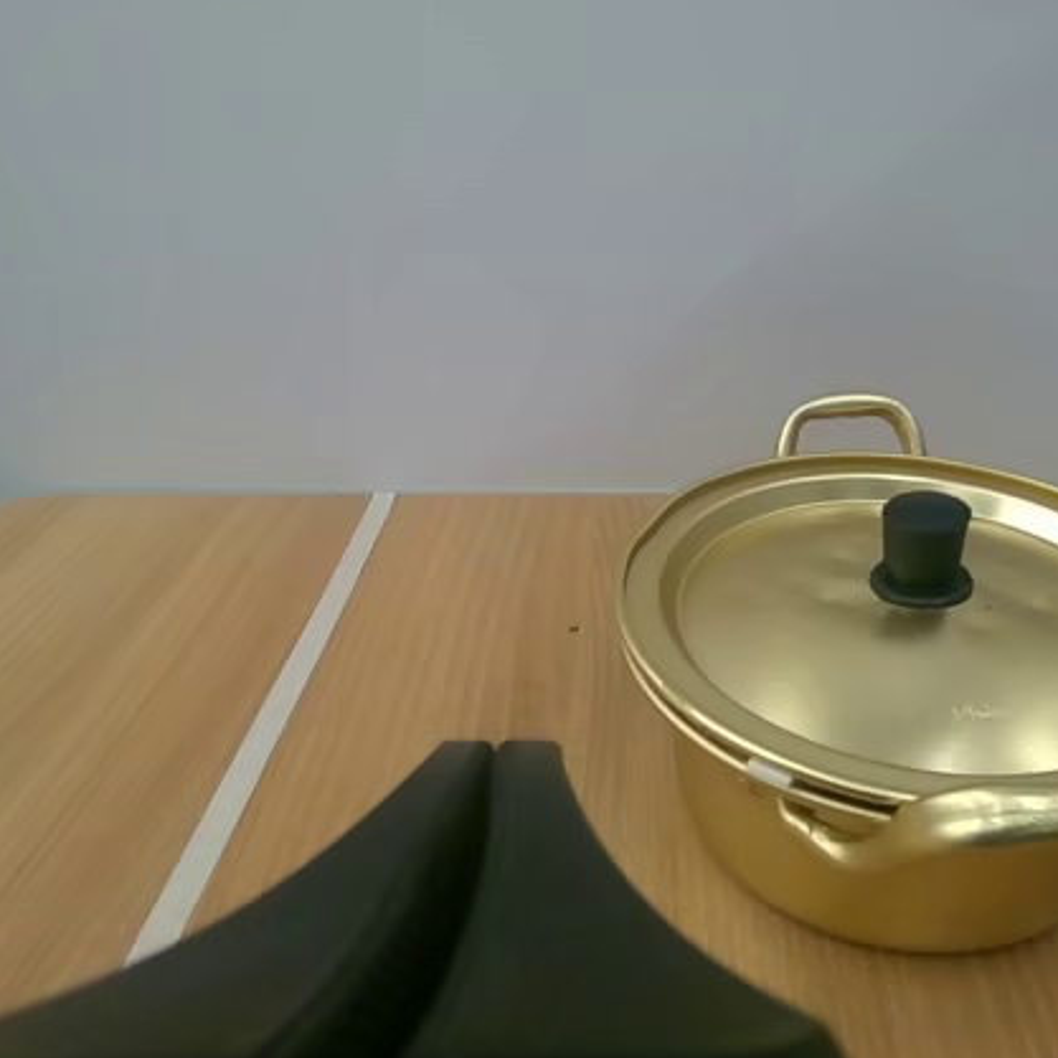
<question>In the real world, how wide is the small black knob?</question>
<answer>approx. 20 millimetres</answer>
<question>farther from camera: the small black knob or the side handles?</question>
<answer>the small black knob</answer>
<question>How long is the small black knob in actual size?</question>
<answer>approx. 32 millimetres</answer>
